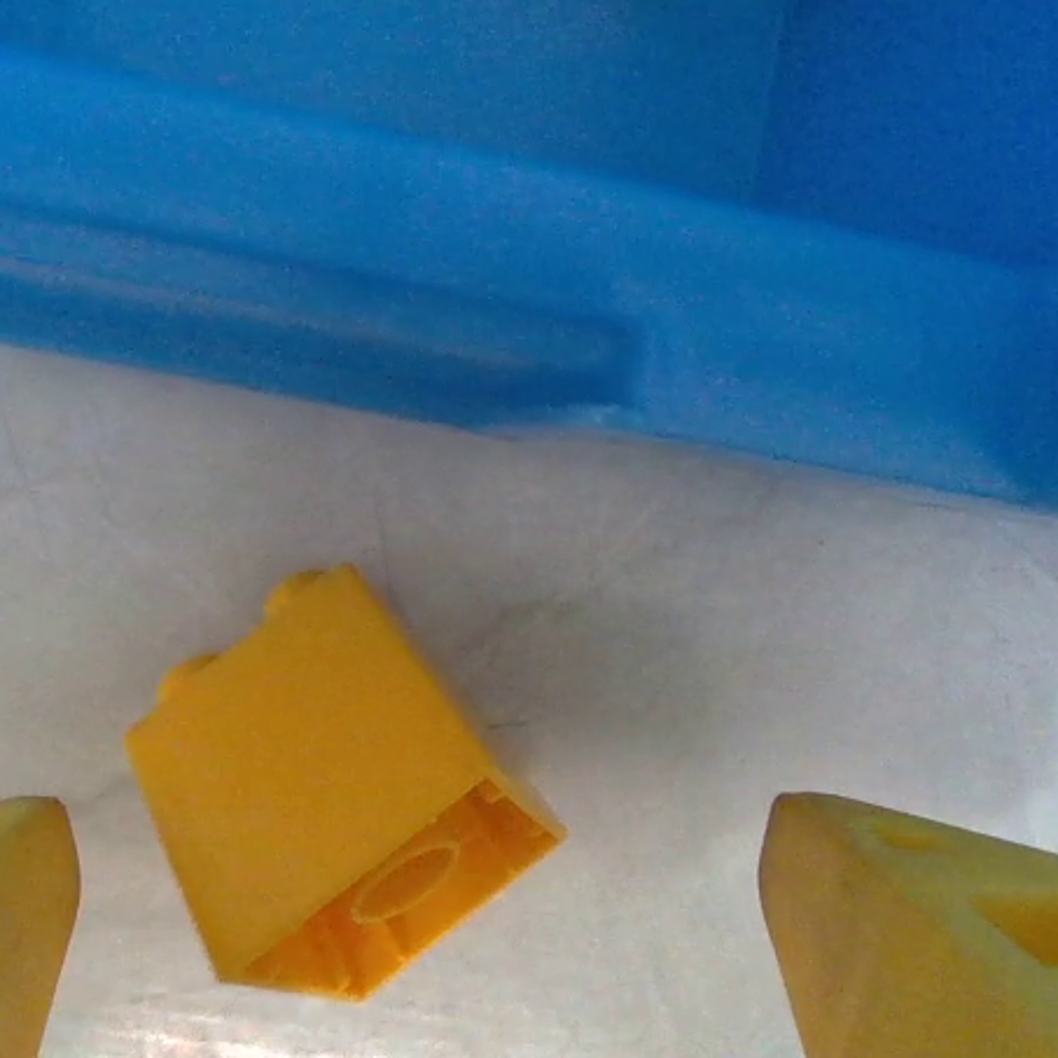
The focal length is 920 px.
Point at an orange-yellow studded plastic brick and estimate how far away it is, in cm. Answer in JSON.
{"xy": [337, 818], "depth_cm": 8.7}
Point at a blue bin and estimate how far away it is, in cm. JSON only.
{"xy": [820, 199], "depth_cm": 9.5}
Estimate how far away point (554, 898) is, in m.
0.116
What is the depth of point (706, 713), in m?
0.116
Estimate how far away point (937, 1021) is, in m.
0.064
